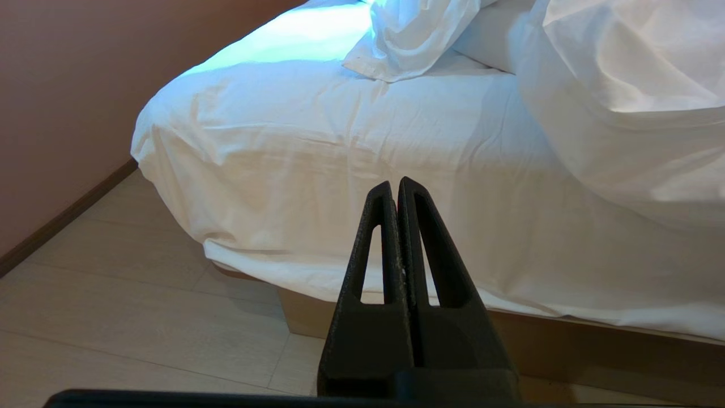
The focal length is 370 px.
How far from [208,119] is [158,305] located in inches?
24.70

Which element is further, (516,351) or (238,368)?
(238,368)

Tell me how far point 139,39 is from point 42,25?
1.161 ft

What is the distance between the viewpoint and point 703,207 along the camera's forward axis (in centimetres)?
26.4

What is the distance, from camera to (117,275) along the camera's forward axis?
1.016 m

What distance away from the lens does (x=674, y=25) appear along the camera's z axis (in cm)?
24.7

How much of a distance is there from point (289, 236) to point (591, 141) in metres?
0.423

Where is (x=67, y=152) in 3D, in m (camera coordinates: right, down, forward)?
(-0.956, -0.187, 1.181)

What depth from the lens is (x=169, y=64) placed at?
156.2 centimetres

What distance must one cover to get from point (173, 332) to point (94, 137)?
823 millimetres

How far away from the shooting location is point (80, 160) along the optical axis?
1.226 m

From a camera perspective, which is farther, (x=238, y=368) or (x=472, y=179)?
(x=238, y=368)

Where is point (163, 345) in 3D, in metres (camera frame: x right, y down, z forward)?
(-0.461, 0.311, 0.846)

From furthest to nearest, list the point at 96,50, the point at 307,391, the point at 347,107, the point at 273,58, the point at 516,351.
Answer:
the point at 96,50, the point at 307,391, the point at 516,351, the point at 273,58, the point at 347,107

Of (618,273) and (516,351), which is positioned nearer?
(618,273)

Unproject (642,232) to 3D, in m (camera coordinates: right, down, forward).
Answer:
(0.320, 0.025, 0.425)

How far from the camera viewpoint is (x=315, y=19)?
2.703ft

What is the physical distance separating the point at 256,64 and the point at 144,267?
2.453 ft

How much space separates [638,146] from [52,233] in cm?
147.8

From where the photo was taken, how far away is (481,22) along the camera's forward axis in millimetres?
515

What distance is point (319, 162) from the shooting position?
0.490 meters

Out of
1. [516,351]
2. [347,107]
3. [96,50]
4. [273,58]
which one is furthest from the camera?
[96,50]

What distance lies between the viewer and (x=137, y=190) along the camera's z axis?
131.3 cm
